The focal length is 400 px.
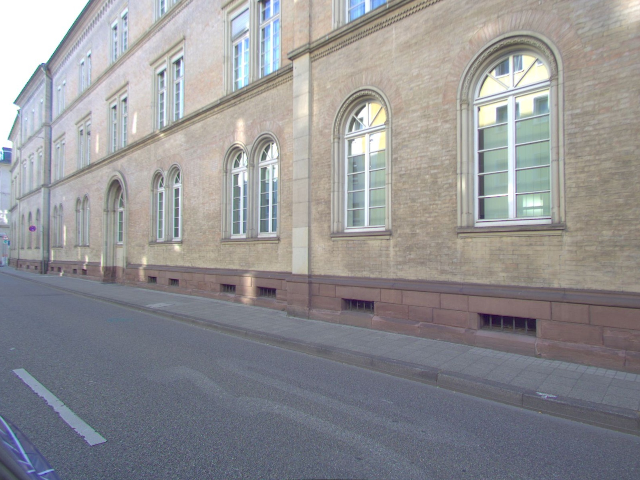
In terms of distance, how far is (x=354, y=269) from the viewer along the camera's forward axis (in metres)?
7.96

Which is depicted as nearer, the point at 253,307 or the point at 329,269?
the point at 329,269

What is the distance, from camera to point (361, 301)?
312 inches

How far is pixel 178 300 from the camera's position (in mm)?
12595

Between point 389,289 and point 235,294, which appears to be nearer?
point 389,289

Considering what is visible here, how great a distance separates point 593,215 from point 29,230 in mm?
31904

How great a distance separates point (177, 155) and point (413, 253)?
10.4 m

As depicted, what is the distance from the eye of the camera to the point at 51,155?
28.2 meters

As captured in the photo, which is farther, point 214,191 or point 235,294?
point 214,191

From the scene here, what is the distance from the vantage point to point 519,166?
6.03m

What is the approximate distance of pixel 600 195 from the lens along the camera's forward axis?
5027 millimetres

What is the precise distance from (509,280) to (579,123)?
229 cm

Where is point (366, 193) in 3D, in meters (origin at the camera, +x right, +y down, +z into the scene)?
(1.02, -0.99, 8.75)

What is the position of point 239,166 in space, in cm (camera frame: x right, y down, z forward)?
(-248, -219, 1233)

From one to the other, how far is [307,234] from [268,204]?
111 inches

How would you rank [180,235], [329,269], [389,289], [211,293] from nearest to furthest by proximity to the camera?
[389,289], [329,269], [211,293], [180,235]

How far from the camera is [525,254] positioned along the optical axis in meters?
5.70

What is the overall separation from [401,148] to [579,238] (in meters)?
3.25

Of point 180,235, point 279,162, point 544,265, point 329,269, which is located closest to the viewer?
point 544,265

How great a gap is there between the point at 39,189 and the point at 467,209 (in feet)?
102

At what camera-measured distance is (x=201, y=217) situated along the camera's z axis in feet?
42.6

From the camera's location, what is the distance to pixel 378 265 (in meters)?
7.55

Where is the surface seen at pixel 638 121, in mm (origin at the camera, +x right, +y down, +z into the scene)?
(3910, -1416, 4787)
